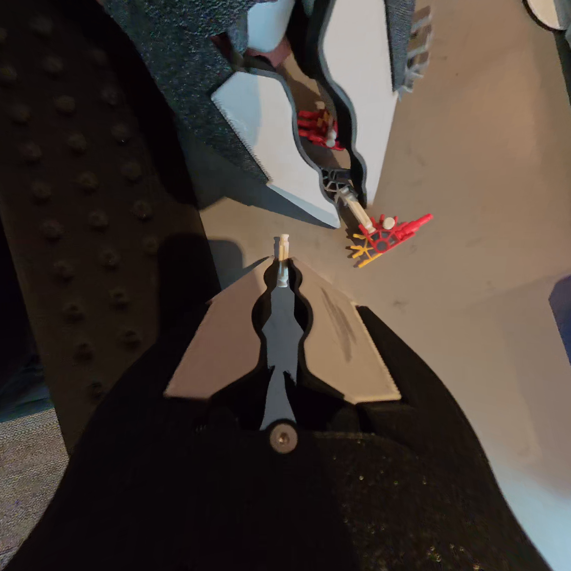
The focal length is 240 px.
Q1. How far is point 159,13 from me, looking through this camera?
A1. 2.7 inches

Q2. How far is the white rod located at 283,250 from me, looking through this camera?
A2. 5.8 inches

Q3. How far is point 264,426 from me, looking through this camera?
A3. 6.1 inches

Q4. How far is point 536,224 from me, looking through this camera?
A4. 7.4 inches

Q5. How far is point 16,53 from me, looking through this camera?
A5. 5.0 inches

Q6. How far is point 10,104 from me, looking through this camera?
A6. 5.0 inches

